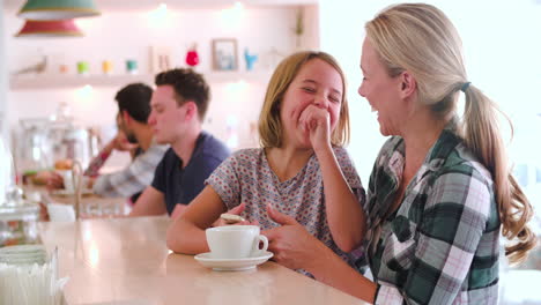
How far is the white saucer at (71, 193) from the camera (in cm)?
451.8
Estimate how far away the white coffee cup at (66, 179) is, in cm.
458.6
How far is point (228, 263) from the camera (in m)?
1.425
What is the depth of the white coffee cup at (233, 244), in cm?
143.6
